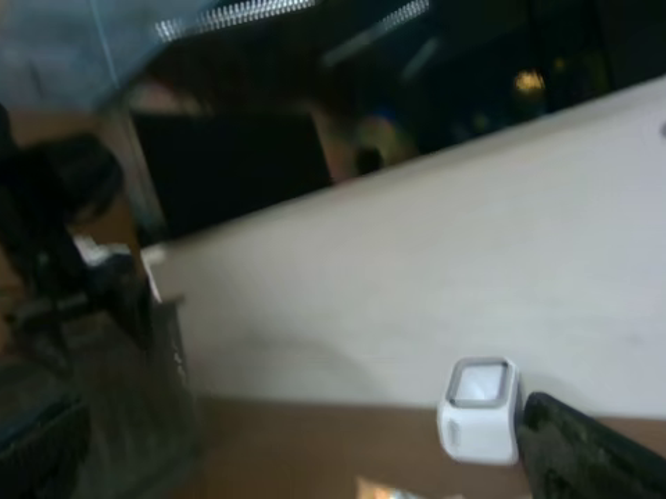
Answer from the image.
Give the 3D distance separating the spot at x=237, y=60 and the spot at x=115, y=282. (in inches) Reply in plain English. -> Between the spot at x=237, y=60 and the spot at x=115, y=282, the distance is 30.2 inches.
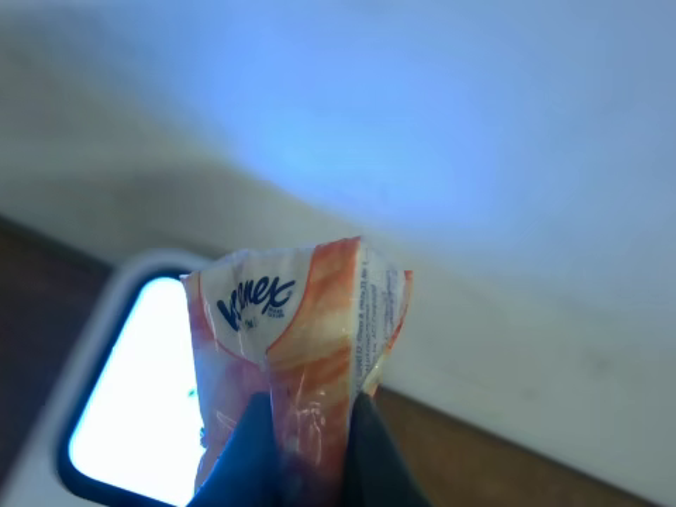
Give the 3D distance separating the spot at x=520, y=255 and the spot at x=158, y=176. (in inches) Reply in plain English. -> Between the spot at x=520, y=255 and the spot at x=158, y=176, the distance is 6.5 inches.
